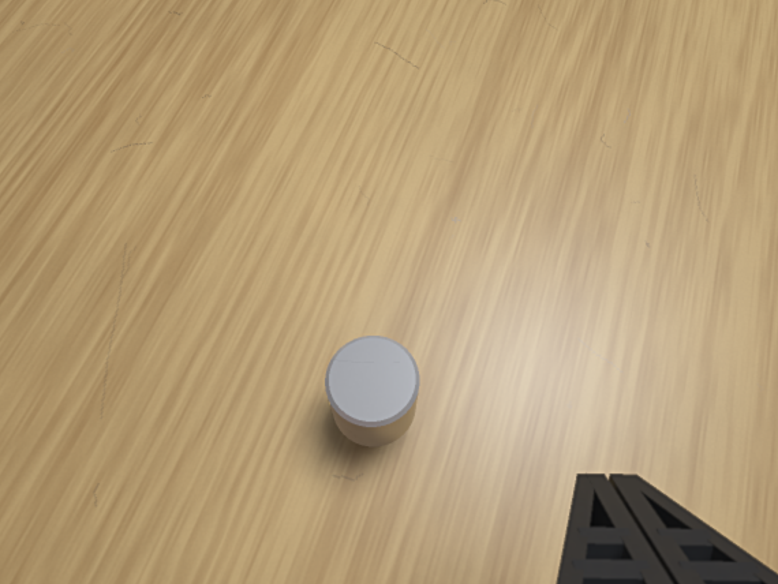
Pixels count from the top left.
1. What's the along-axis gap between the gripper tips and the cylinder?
49 mm
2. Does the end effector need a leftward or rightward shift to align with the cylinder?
left
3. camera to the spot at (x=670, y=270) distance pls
202 mm
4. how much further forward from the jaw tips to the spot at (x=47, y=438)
59 mm
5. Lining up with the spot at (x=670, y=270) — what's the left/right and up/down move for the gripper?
49 mm to the right; 8 mm up
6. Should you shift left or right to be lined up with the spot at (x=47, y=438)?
left
